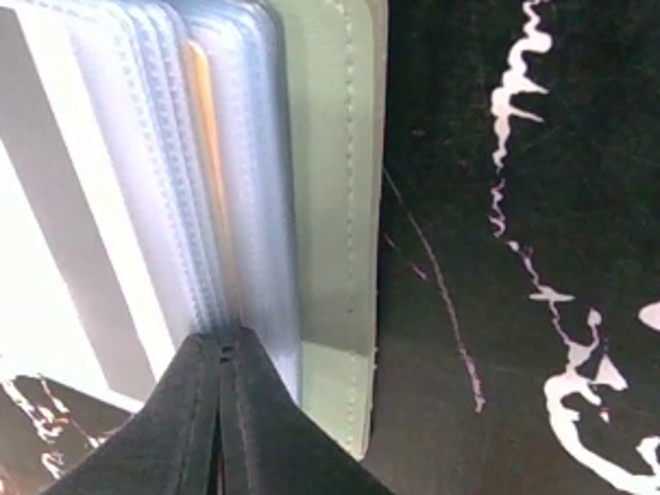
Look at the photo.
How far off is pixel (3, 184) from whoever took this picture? Looks like 139 millimetres.
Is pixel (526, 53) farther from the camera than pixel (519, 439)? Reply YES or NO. NO.
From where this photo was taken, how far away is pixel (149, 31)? Pixel (149, 31) sits about 103 millimetres away.
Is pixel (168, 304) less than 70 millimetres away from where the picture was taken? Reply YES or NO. NO.
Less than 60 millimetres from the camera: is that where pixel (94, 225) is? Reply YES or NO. NO.
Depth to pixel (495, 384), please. I'd estimate 148 millimetres.
